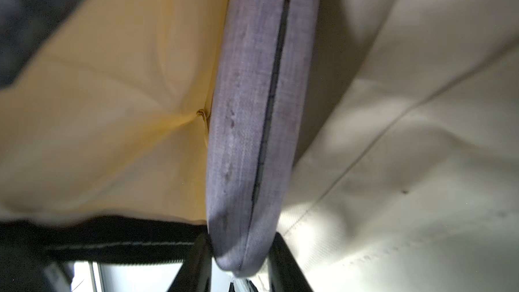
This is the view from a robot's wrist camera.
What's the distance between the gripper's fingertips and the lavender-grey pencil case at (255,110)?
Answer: That's about 6.4 cm.
